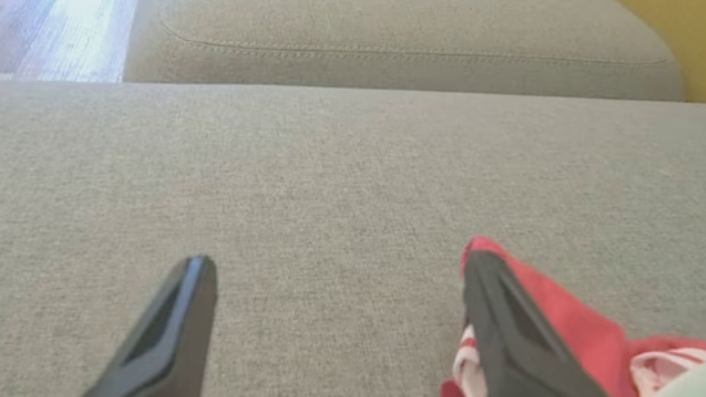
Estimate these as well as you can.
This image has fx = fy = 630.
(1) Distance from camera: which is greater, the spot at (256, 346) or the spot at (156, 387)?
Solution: the spot at (256, 346)
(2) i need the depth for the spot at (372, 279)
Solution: 9.4 inches
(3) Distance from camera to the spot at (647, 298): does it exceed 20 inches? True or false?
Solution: false
